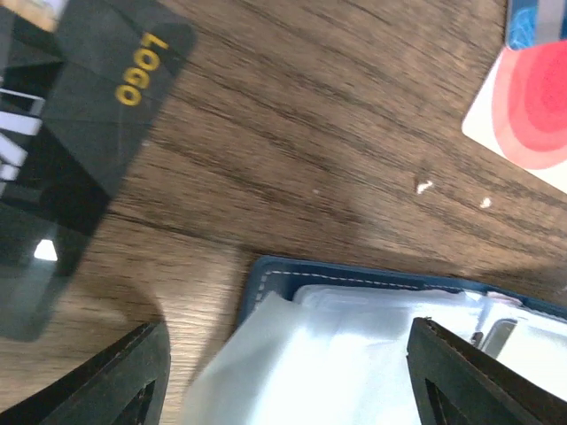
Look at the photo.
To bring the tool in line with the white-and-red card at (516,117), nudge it right.
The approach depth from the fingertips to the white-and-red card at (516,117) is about 3.5 cm.
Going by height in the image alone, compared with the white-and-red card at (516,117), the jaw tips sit lower.
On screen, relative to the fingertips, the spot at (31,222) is higher.
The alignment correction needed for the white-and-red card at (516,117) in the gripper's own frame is 6.9 cm to the right and 5.5 cm up.
